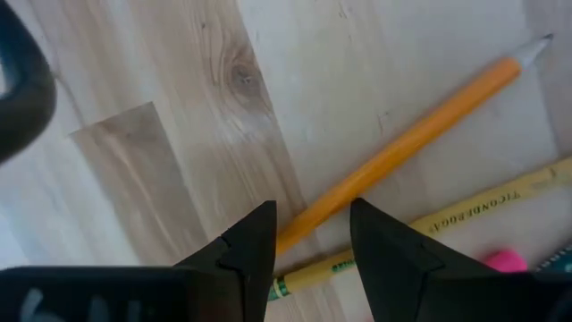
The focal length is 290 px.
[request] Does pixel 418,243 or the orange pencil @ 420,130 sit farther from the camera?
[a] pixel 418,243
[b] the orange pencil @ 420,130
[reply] [b] the orange pencil @ 420,130
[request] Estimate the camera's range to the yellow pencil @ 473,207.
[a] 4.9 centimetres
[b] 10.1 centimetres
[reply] [b] 10.1 centimetres
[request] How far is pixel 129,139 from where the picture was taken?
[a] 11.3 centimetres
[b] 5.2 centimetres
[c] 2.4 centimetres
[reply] [a] 11.3 centimetres
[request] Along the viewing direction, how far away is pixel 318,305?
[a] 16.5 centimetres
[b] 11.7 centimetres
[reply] [b] 11.7 centimetres
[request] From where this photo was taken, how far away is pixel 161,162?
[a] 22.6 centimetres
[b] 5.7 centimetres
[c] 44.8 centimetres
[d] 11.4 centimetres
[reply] [d] 11.4 centimetres
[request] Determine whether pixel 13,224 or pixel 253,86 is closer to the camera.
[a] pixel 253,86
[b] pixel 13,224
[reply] [a] pixel 253,86
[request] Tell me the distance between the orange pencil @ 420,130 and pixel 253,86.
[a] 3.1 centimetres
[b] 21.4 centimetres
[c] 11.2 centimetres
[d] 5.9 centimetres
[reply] [d] 5.9 centimetres
